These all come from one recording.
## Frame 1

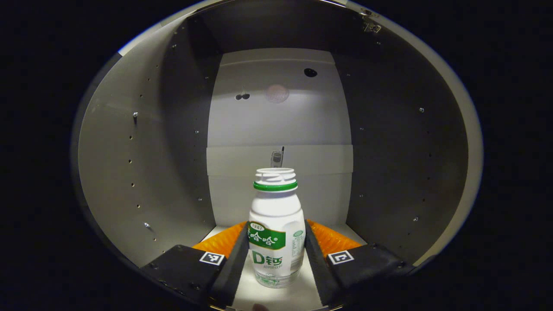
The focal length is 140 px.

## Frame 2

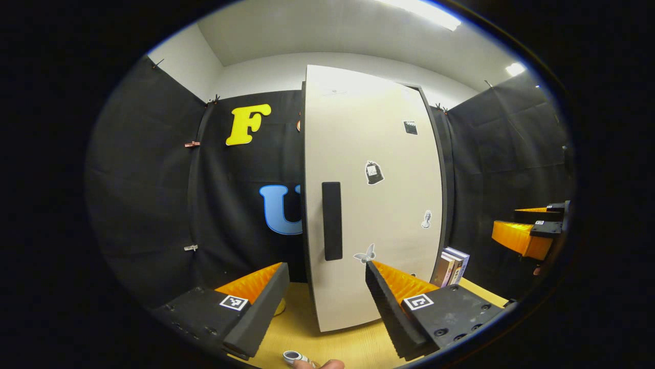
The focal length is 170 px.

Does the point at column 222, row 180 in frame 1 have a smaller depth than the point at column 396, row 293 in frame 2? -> No.
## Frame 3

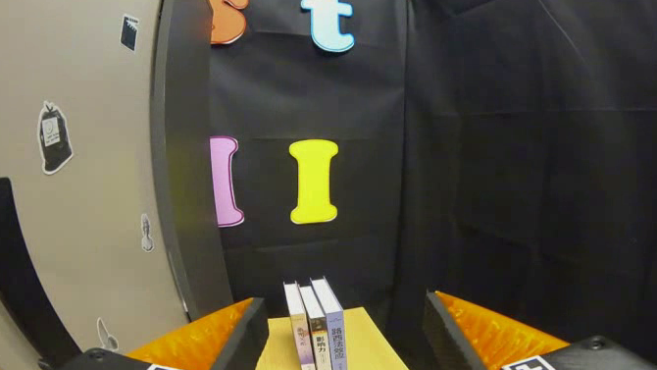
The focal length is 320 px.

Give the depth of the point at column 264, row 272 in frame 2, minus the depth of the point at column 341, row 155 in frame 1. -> -0.174 meters.
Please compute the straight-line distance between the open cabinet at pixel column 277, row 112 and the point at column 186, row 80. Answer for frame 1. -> 0.217 meters.
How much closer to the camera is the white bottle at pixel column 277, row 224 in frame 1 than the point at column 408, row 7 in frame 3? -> 0.802 meters.
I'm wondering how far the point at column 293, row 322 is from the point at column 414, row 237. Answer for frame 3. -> 0.585 meters.
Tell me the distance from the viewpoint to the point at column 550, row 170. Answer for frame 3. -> 0.494 meters.
